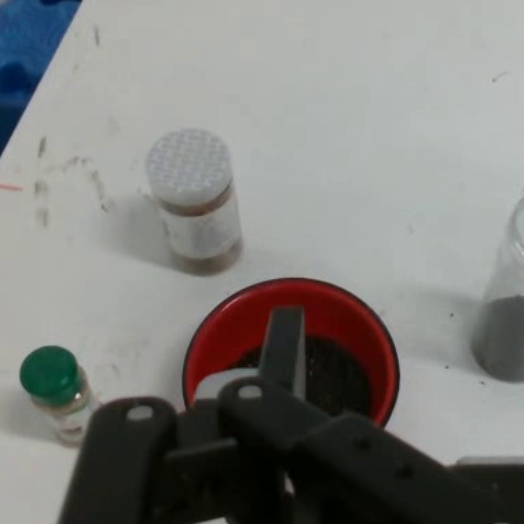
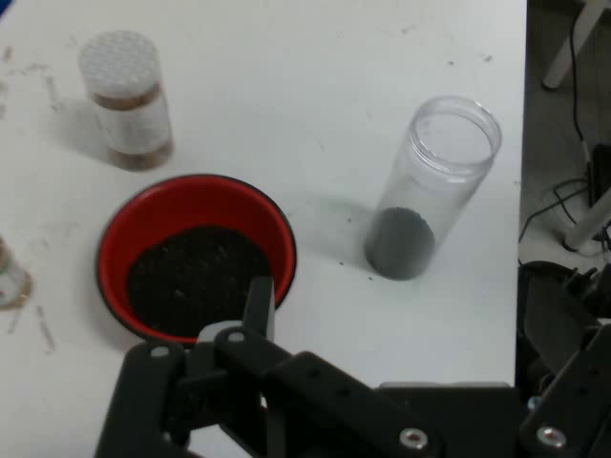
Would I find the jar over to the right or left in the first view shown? left
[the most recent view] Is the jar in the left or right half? right
